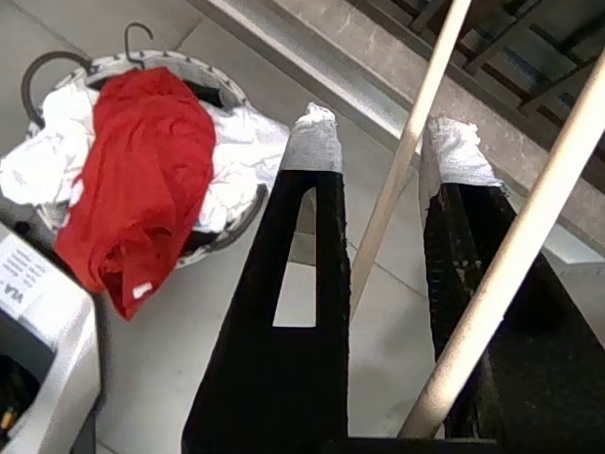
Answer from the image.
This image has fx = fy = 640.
<question>For reaching the red garment near (143,181), does the laundry basket near (213,86) go up or down in the picture?</question>
<answer>down</answer>
<question>Is the red garment near (143,181) too wide to grasp if the fingers open to 4 inches? True or false?</question>
<answer>true</answer>
<question>To be horizontally centred in the wrist-camera photo, does the red garment near (143,181) need to move right or left?</question>
<answer>right</answer>
